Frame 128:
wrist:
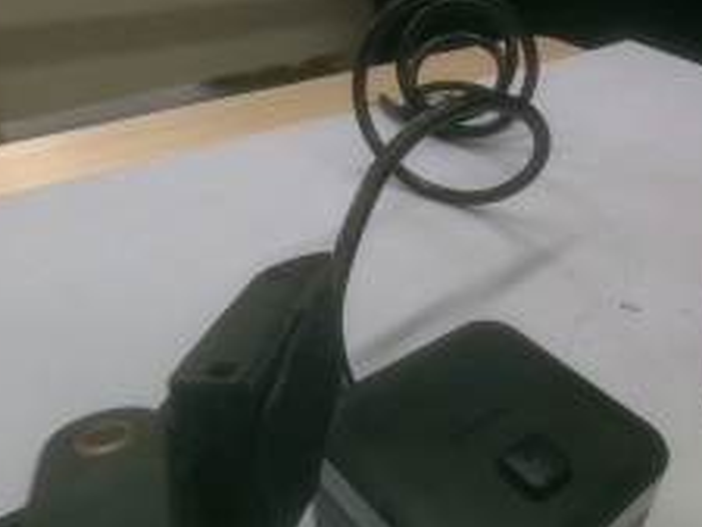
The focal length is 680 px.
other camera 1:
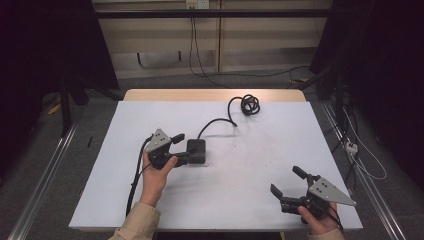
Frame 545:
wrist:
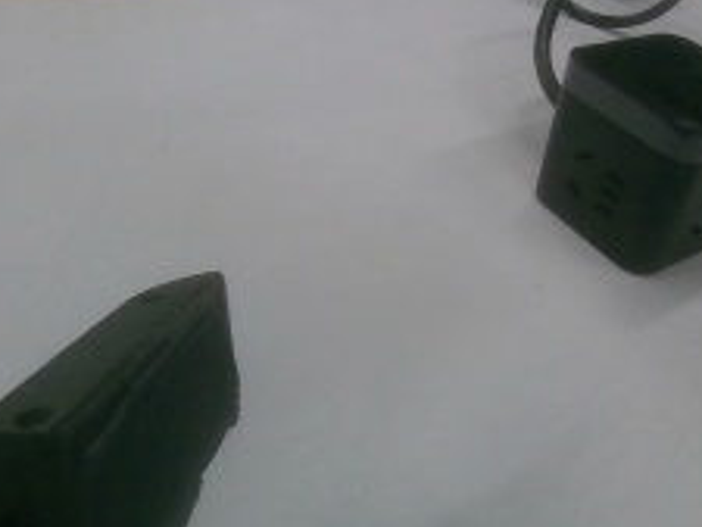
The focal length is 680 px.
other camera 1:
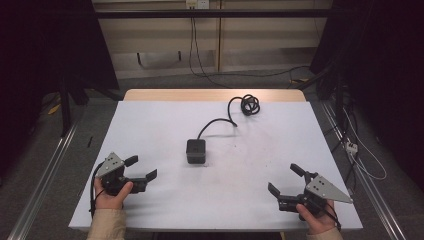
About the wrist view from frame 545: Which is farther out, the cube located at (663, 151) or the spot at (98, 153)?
That's the spot at (98, 153).
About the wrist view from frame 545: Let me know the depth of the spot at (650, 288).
About 211 mm.
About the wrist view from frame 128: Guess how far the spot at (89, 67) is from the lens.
The camera is 1426 mm from the spot at (89, 67).
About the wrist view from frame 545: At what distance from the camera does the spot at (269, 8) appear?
The spot at (269, 8) sits about 366 mm away.
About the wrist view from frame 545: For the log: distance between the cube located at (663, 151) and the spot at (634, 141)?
About 11 mm apart.
